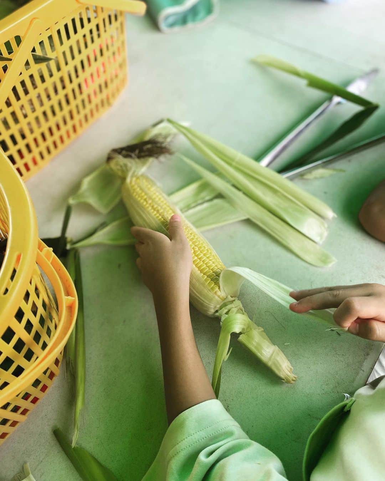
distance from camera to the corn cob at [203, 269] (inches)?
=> 20.8 in
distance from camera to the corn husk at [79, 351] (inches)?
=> 20.7 in
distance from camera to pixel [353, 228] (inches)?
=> 24.1 in
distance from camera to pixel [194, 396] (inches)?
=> 18.3 in
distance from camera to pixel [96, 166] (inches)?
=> 26.2 in
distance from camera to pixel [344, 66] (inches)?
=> 30.3 in
